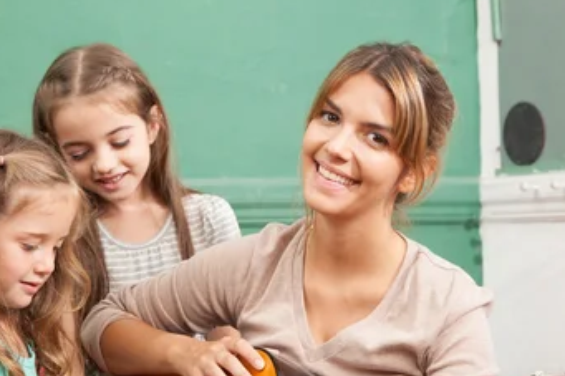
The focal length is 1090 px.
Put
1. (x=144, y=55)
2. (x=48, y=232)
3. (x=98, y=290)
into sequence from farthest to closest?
(x=144, y=55), (x=98, y=290), (x=48, y=232)

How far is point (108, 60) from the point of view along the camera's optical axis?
2161 millimetres

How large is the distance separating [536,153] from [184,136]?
89 cm

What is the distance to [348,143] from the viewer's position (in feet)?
5.49

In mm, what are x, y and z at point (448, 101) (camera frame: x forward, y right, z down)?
(1768, 270, -140)

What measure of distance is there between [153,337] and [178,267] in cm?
15

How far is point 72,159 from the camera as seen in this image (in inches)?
83.3

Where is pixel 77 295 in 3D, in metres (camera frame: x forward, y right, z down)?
(2.03, -0.38, 0.20)

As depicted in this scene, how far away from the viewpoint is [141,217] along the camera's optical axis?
2246mm

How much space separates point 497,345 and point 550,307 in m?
0.26

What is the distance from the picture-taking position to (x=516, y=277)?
2.80 metres

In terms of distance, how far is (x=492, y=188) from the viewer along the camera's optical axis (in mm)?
2871

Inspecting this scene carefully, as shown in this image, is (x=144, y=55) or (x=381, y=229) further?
(x=144, y=55)

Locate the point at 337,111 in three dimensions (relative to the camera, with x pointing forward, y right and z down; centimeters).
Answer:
(172, 9, -12)

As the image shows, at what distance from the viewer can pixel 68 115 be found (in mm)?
2072

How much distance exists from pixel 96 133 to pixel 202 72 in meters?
0.63

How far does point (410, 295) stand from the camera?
1685 mm

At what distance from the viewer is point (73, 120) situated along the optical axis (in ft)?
6.79

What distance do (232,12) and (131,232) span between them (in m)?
0.72

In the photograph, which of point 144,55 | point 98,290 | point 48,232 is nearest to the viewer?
point 48,232

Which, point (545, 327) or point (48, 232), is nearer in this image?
point (48, 232)

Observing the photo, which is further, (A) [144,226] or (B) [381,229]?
(A) [144,226]

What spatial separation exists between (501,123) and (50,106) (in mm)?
1290
